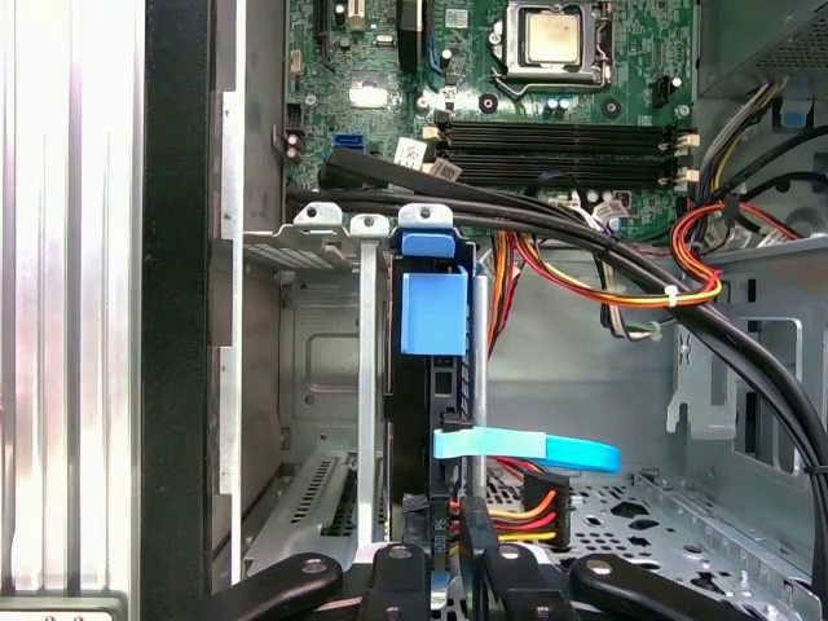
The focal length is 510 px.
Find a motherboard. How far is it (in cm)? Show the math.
Location: (507, 91)
Edge pixels: (286, 119), (691, 119)
Size in the image = 691 - 286 = 405 px
Actual size: about 24.4 cm
Distance from the camera = focal length * actual size / size in the image = 510 * 24.4 / 405 = 30.7 cm
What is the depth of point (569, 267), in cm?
32.5
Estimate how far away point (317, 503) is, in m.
0.230
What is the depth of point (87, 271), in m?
0.318
